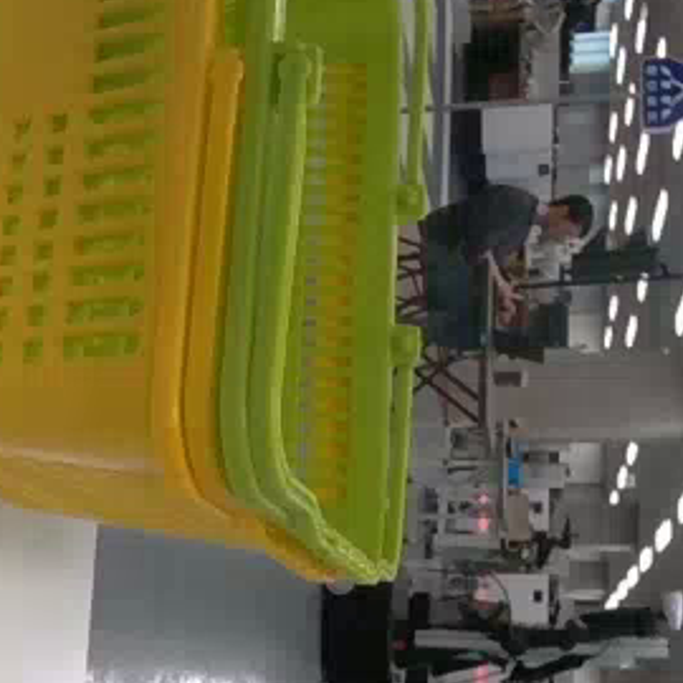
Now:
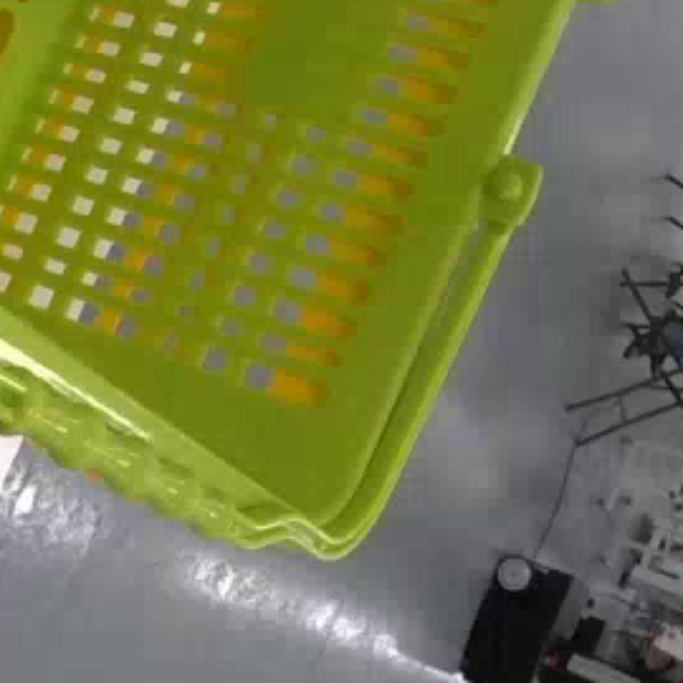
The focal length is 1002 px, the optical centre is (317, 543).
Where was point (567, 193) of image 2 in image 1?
hidden
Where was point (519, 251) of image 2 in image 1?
hidden
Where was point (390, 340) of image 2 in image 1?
[373, 456]
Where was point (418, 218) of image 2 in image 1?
[361, 381]
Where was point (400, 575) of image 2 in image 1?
[248, 616]
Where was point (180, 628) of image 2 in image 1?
out of view
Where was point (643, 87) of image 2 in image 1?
hidden
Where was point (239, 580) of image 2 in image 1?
[120, 670]
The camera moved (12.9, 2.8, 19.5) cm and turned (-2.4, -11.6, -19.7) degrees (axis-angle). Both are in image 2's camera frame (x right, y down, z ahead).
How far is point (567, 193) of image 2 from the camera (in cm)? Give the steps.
In image 1: hidden, so can't triangulate
Depth by eye ≈ 339.2 cm
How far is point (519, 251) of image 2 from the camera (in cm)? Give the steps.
In image 1: hidden, so can't triangulate
Depth by eye ≈ 318.4 cm
